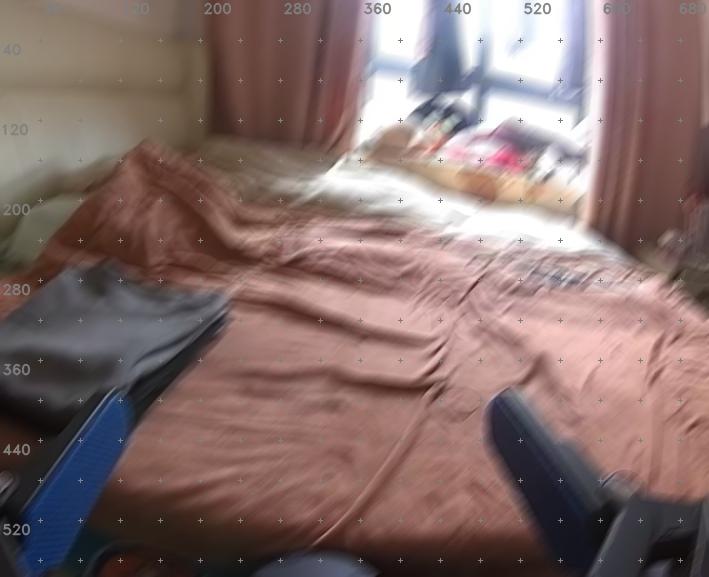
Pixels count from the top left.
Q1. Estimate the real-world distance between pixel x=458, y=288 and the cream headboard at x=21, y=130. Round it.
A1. about 1.08 m

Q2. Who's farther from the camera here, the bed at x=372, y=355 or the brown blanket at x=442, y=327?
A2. the brown blanket

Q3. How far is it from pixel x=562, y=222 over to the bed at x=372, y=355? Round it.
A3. about 1.56 m

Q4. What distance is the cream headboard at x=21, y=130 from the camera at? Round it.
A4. about 0.74 m

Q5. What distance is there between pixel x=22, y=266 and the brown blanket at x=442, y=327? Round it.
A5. about 0.87 m

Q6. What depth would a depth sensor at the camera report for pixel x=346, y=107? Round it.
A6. about 1.76 m

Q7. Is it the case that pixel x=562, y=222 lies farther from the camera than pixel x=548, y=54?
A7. no

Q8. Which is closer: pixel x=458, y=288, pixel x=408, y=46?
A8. pixel x=458, y=288

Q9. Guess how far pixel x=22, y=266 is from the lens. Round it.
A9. about 0.73 m

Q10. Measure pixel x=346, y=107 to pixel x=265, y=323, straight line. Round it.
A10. about 1.37 m

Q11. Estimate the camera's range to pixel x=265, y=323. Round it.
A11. about 0.68 m

